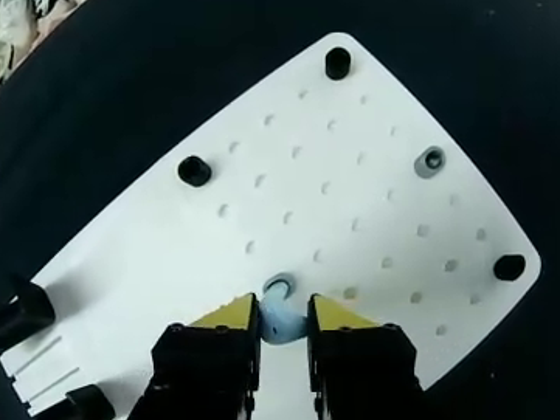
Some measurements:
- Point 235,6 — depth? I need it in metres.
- Roughly 0.164m.
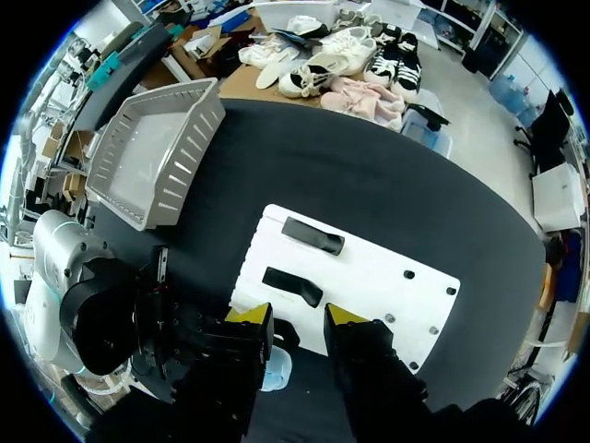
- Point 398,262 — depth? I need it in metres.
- Roughly 0.219m.
